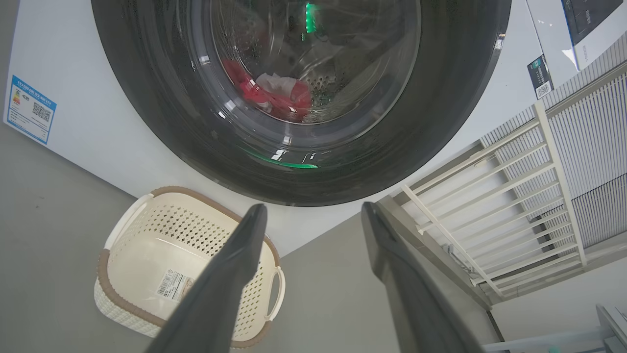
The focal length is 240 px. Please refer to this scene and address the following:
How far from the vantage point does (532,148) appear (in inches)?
52.62

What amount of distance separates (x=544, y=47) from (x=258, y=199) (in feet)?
1.673

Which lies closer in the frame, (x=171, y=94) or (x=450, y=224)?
(x=171, y=94)

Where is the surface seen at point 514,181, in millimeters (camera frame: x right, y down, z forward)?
(1292, -40, 1503)

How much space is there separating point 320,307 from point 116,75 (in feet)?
2.566

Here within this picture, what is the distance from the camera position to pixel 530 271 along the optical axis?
1.929m

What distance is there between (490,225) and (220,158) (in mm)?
2035

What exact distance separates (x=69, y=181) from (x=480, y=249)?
2.406m

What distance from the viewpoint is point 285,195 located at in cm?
45.2

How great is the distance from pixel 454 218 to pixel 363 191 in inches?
64.28

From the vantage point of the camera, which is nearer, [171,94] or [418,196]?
[171,94]

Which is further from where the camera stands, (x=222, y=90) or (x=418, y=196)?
(x=418, y=196)

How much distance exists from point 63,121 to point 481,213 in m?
2.137

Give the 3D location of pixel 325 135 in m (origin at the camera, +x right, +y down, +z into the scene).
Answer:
(0.021, -0.095, 0.435)

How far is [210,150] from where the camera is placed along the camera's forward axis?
41.1 cm

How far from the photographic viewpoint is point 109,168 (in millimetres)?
489

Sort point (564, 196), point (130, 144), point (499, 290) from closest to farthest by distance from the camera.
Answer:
1. point (130, 144)
2. point (564, 196)
3. point (499, 290)

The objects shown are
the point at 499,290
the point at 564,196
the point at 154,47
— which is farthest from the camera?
the point at 499,290

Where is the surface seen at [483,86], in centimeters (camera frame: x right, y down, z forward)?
(22.6, -13.6, 31.1)

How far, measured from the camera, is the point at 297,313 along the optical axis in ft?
2.296

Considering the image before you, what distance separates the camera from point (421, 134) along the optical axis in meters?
0.366

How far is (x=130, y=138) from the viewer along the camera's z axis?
444 mm

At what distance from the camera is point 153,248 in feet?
1.667
